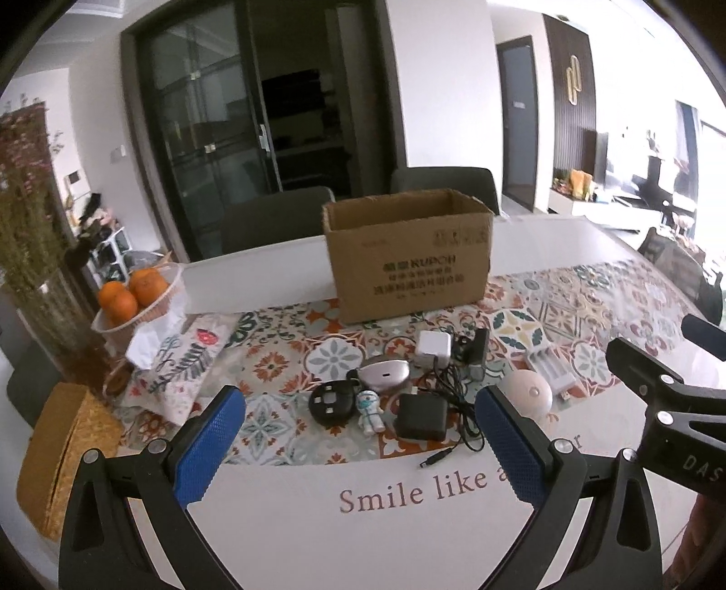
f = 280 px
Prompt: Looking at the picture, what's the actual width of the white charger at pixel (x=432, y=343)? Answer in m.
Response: around 0.044 metres

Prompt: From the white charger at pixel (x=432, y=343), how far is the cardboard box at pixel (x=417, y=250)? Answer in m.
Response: around 0.121 metres

